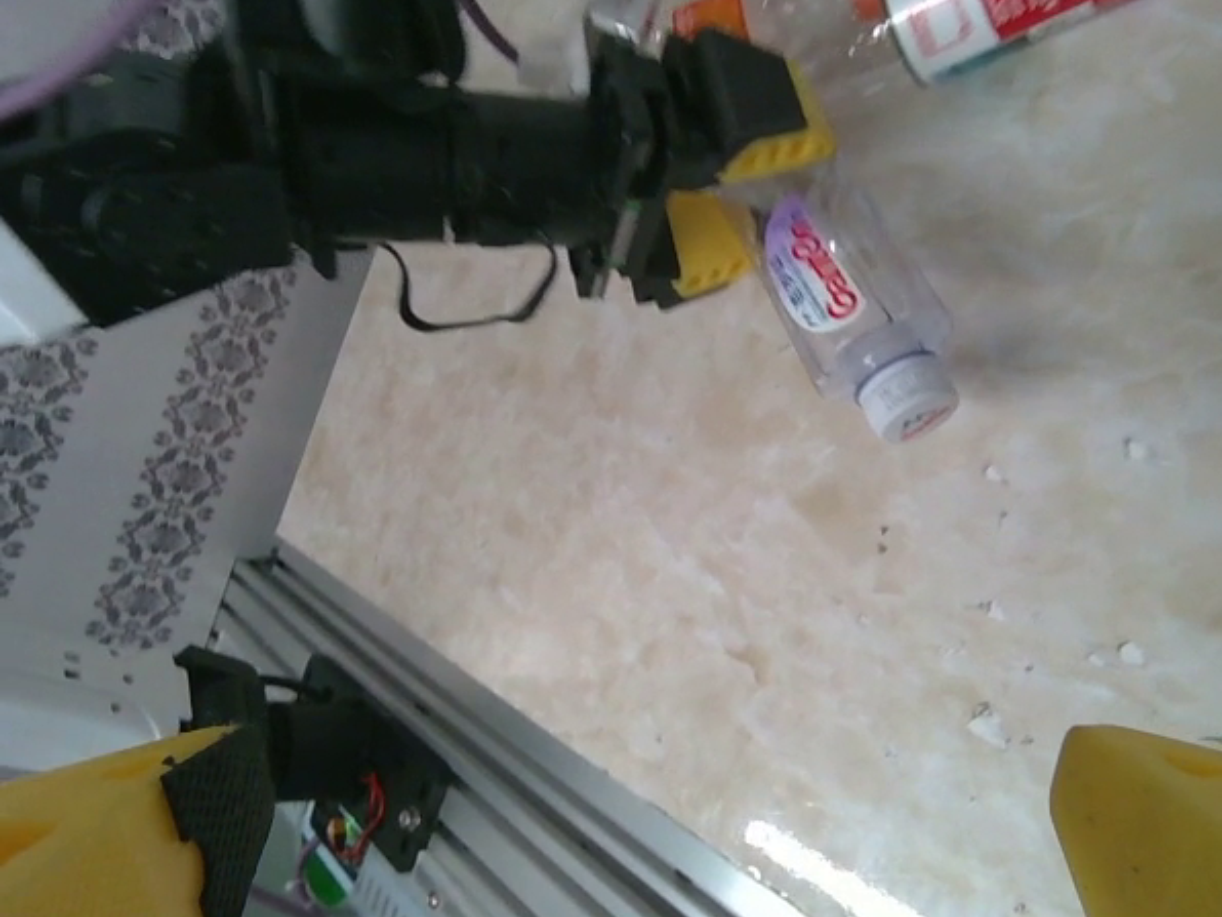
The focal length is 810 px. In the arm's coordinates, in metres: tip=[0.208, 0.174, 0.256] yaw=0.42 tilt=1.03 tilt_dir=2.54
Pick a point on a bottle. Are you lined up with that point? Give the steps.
Bottle: pixel (851, 300)
Where the gripper would land if lowered vertically: (1141, 769)
Error right in the image ≈ -0.044 m
Error up in the image ≈ 0.159 m
Image right, in the arm's axes = (cos(yaw), sin(yaw)) = (cos(0.42), sin(0.42)) = (0.913, 0.408)
Image up, in the arm's axes = (-sin(yaw), cos(yaw)) = (-0.408, 0.913)
Move = error right × image right + error up × image up = -0.044 × (0.913, 0.408) + 0.159 × (-0.408, 0.913) = (-0.105, 0.127) m
Target = tip + move = (0.208, 0.174) + (-0.105, 0.127) = (0.103, 0.301) m
Distance to move = √((-0.105)² + 0.127²) = 0.165 m
Lined up (within 0.02 m)? 0.165 ≥ 0.02, so no
